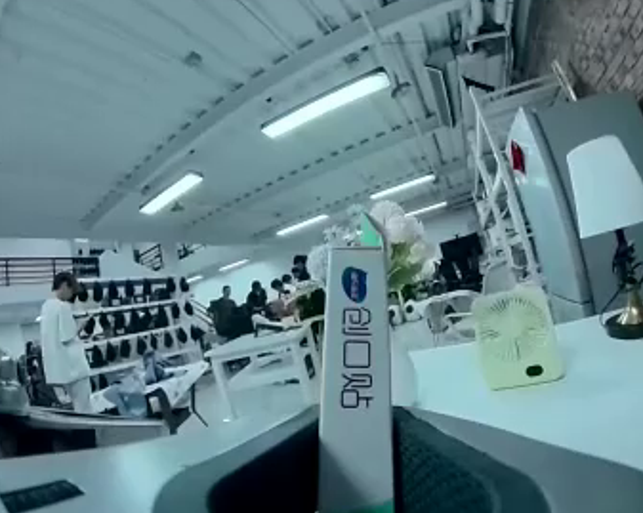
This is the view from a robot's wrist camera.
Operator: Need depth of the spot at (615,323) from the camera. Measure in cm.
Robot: 39.0 centimetres
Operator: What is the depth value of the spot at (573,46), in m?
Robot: 1.065 metres
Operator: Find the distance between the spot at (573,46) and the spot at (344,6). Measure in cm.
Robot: 152.3 centimetres
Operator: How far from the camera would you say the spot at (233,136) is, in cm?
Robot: 311.2 centimetres
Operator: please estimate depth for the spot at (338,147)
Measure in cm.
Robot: 384.8 centimetres
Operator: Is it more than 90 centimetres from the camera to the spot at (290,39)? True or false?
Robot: true
